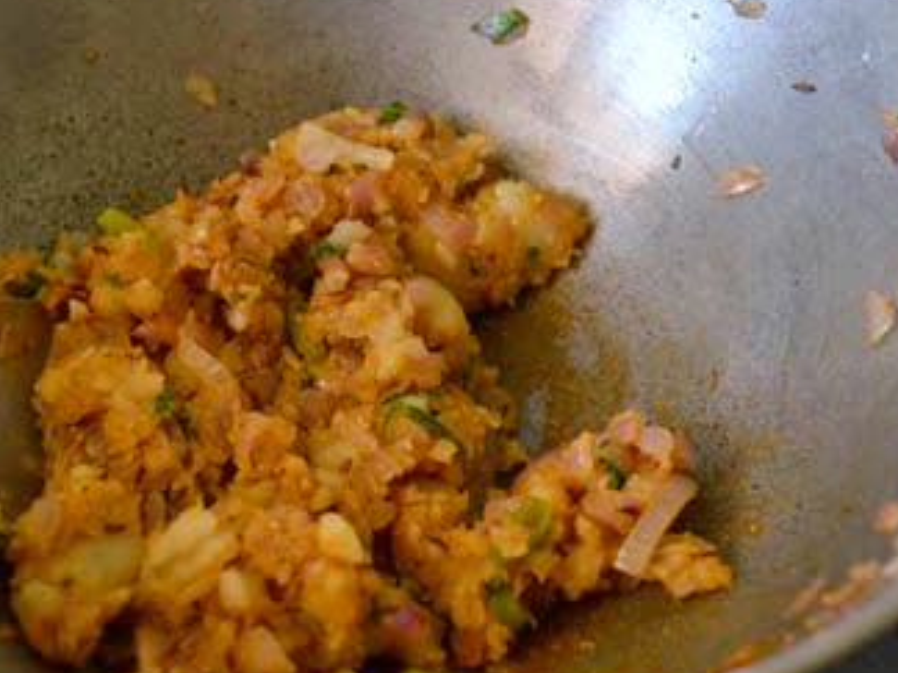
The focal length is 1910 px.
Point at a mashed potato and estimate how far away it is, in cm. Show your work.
Location: (320, 436)
Endpoints: (48, 463), (680, 436)
Apparent size = √((680 - 48)² + (463 - 436)²) = 633 px
Real size ≈ 12.7 cm
Distance = focal length × real size / apparent size = 1910 × 12.7 / 633 = 38.3 cm
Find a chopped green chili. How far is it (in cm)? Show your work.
Location: (419, 416)
Endpoints: (389, 400), (464, 444)
Apparent size = √((464 - 389)² + (444 - 400)²) = 87 px
Real size ≈ 1.8 cm
Distance = focal length × real size / apparent size = 1910 × 1.8 / 87 = 39.5 cm
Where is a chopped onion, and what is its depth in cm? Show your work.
Location: (655, 524)
Endpoints: (622, 569), (688, 477)
Apparent size = √((688 - 622)² + (569 - 477)²) = 113 px
Real size ≈ 2.2 cm
Distance = focal length × real size / apparent size = 1910 × 2.2 / 113 = 37.2 cm
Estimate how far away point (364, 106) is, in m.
0.439
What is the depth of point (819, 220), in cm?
38.2
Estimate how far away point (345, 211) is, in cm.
41.7
